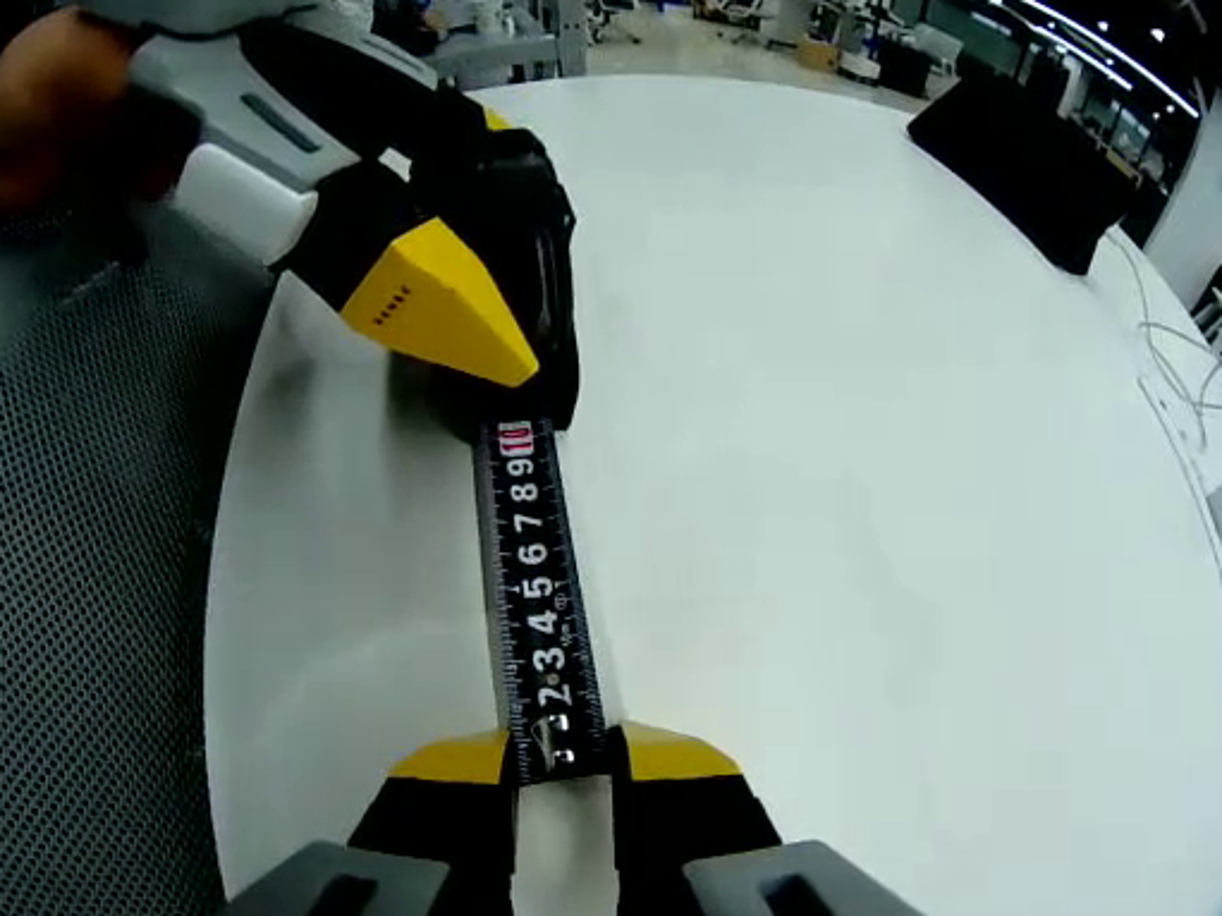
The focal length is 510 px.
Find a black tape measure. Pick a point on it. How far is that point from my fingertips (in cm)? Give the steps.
Where the fingertips would meet: pixel (565, 724), depth ≈ 12.5 cm
Black tape measure: pixel (539, 623), depth ≈ 12.8 cm
Forward = object depth − fingertip depth = 12.8 − 12.5 = 0.3 cm
Right of the fingertips ≈ -0.7 cm
Down from the fingertips ≈ -2.8 cm
Straight-line distance = √(forward² + right² + down²) = √(0.3² + (-0.7)² + (-2.8)²) = 2.9 cm
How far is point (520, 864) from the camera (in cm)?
11.0
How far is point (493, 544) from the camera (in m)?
0.138
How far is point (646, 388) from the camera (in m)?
0.179
